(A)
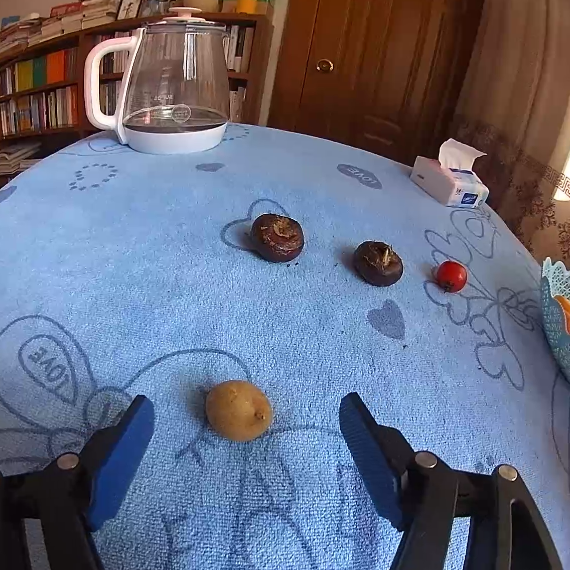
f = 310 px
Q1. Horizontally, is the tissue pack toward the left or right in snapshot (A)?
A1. right

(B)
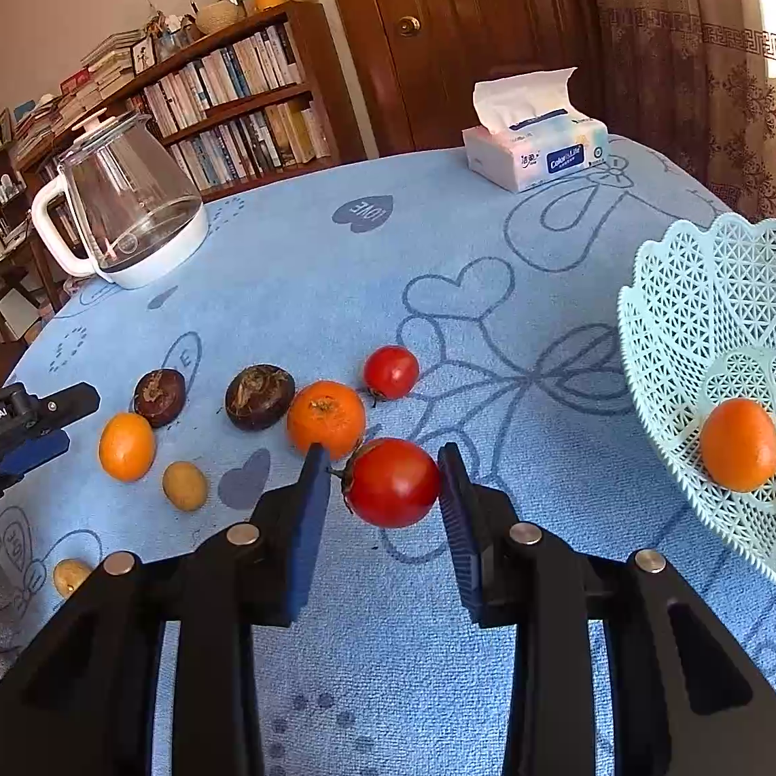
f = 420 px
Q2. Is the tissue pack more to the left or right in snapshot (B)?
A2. right

